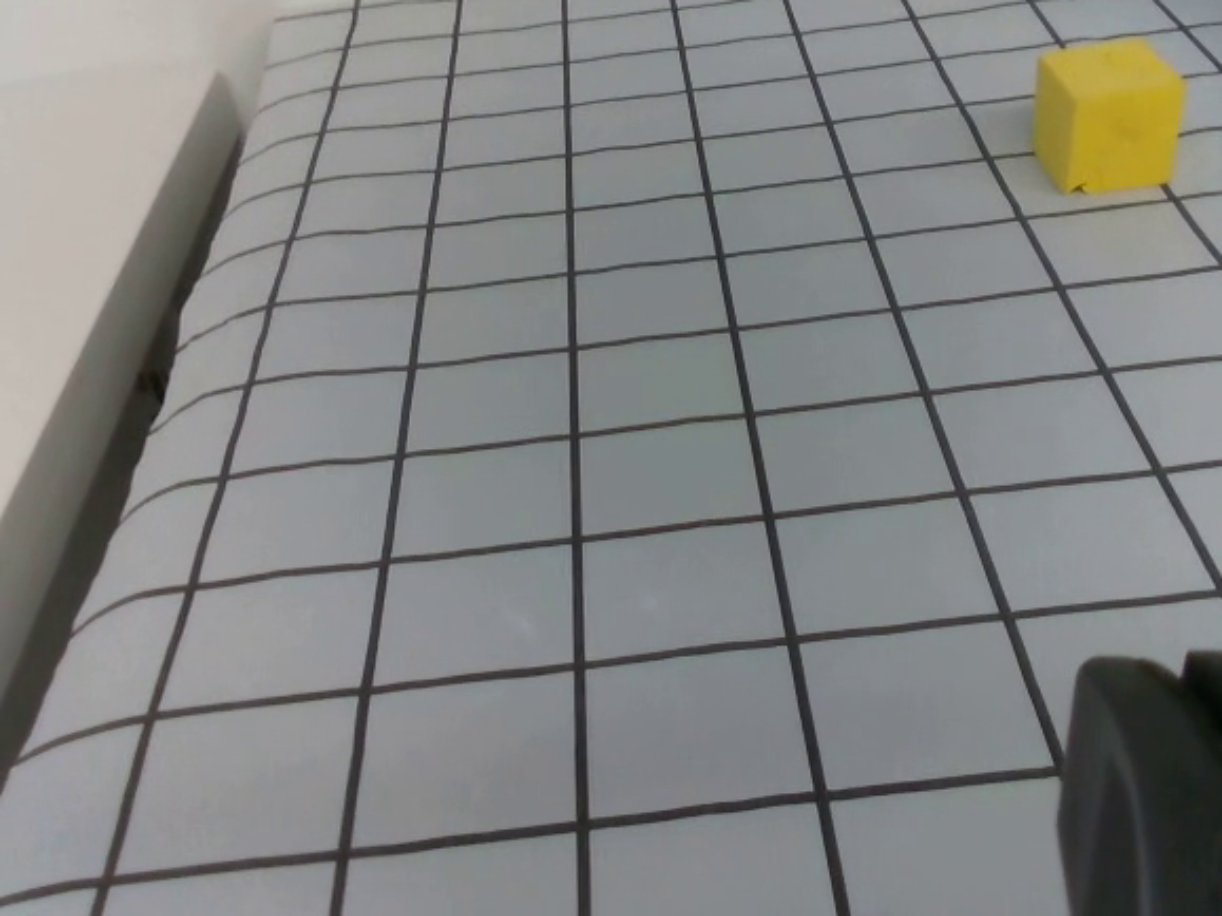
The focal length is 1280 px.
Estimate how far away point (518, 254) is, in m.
0.43
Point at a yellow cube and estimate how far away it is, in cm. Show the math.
Pixel: (1109, 98)
Edge pixels: (1035, 116), (1180, 116)
Span in the image = 1180 - 1035 = 145 px
Physical span ≈ 4.7 cm
Distance from the camera = focal length * physical span / span in the image = 1280 * 4.7 / 145 = 41.5 cm
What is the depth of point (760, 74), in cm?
52.4
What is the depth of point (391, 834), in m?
0.26
